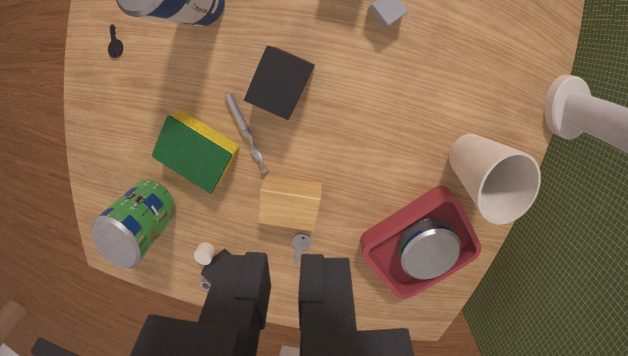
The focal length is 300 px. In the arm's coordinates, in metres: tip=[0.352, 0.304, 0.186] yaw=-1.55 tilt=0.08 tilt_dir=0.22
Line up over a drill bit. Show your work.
Drill bit: pixel (245, 129)
Where the gripper would land: (312, 114)
Error right in the image ≈ -0.076 m
Error up in the image ≈ -0.013 m
Image right, in the arm's axes = (cos(yaw), sin(yaw)) = (cos(-1.55), sin(-1.55)) = (0.021, -1.000)
Image up, in the arm's axes = (-sin(yaw), cos(yaw)) = (1.000, 0.021)
Move = error right × image right + error up × image up = -0.076 × (0.021, -1.000) + (-0.013) × (1.000, 0.021) = (-0.015, 0.076) m
Goal = tip + move = (0.352, 0.304) + (-0.015, 0.076) = (0.337, 0.380) m
Distance to move = √((-0.015)² + 0.076²) = 0.077 m
Lined up already (within 0.02 m)? 0.077 ≥ 0.02, so no
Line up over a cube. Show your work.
Cube: pixel (387, 11)
Where the gripper would land: (312, 114)
Error right in the image ≈ 0.074 m
Error up in the image ≈ 0.115 m
Image right, in the arm's axes = (cos(yaw), sin(yaw)) = (cos(-1.55), sin(-1.55)) = (0.021, -1.000)
Image up, in the arm's axes = (-sin(yaw), cos(yaw)) = (1.000, 0.021)
Move = error right × image right + error up × image up = 0.074 × (0.021, -1.000) + 0.115 × (1.000, 0.021) = (0.117, -0.072) m
Goal = tip + move = (0.352, 0.304) + (0.117, -0.072) = (0.469, 0.232) m
Distance to move = √(0.117² + (-0.072)²) = 0.137 m
Lined up already (within 0.02 m)? 0.137 ≥ 0.02, so no
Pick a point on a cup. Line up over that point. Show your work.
Cup: pixel (501, 183)
Where the gripper would land: (312, 114)
Error right in the image ≈ 0.222 m
Error up in the image ≈ -0.059 m
Image right, in the arm's axes = (cos(yaw), sin(yaw)) = (cos(-1.55), sin(-1.55)) = (0.021, -1.000)
Image up, in the arm's axes = (-sin(yaw), cos(yaw)) = (1.000, 0.021)
Move = error right × image right + error up × image up = 0.222 × (0.021, -1.000) + (-0.059) × (1.000, 0.021) = (-0.054, -0.223) m
Goal = tip + move = (0.352, 0.304) + (-0.054, -0.223) = (0.298, 0.081) m
Distance to move = √((-0.054)² + (-0.223)²) = 0.229 m
Lined up already (within 0.02 m)? 0.229 ≥ 0.02, so no
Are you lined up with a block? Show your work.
Block: pixel (278, 81)
Where the gripper would land: (312, 114)
Error right in the image ≈ -0.030 m
Error up in the image ≈ 0.043 m
Image right, in the arm's axes = (cos(yaw), sin(yaw)) = (cos(-1.55), sin(-1.55)) = (0.021, -1.000)
Image up, in the arm's axes = (-sin(yaw), cos(yaw)) = (1.000, 0.021)
Move = error right × image right + error up × image up = -0.030 × (0.021, -1.000) + 0.043 × (1.000, 0.021) = (0.042, 0.031) m
Goal = tip + move = (0.352, 0.304) + (0.042, 0.031) = (0.394, 0.335) m
Distance to move = √(0.042² + 0.031²) = 0.052 m
Lined up (within 0.02 m)? 0.052 ≥ 0.02, so no
